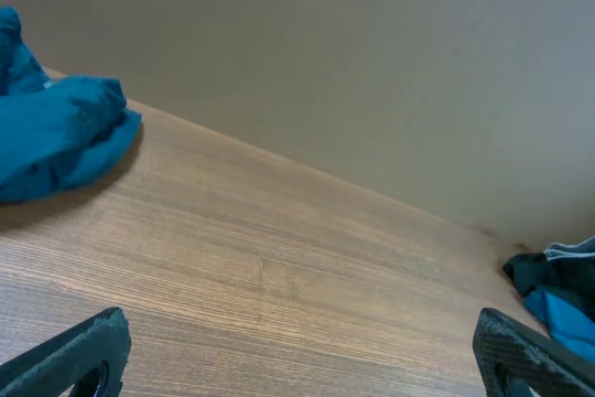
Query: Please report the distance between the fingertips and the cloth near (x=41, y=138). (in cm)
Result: Approximately 30.5cm
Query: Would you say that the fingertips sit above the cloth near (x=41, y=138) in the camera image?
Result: No
